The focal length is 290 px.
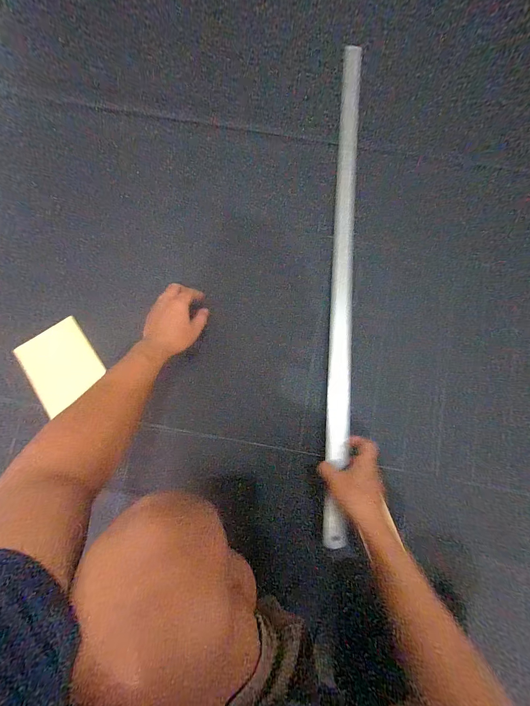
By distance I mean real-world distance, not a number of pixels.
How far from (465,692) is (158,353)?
0.508 meters

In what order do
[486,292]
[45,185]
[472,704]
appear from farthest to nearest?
[45,185] > [486,292] > [472,704]

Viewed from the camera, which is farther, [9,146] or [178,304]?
[9,146]

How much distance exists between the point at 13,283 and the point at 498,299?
88.9 cm

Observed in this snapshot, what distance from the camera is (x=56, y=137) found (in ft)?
1.970

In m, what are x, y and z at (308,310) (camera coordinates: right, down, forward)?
(0.088, -0.086, 0.592)

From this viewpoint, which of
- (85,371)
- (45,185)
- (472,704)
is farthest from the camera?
(45,185)

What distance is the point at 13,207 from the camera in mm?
587

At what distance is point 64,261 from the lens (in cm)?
67.1

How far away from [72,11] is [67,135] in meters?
0.248

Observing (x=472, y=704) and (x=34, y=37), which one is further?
(x=34, y=37)

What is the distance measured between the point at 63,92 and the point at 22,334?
50.0 centimetres

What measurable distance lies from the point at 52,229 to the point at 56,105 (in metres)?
0.241

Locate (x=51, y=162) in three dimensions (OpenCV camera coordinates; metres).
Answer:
(-0.440, -0.393, 0.602)

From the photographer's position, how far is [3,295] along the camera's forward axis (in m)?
0.599

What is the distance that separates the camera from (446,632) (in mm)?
323

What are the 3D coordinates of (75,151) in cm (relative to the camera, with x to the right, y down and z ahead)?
(-39.5, -42.0, 60.8)

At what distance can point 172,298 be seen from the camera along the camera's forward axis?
0.475 m

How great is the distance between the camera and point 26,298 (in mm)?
624

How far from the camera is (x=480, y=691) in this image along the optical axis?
11.23 inches

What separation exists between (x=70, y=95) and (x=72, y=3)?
18.8 cm

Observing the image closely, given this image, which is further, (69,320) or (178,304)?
(69,320)

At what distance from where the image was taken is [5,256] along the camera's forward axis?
0.603m
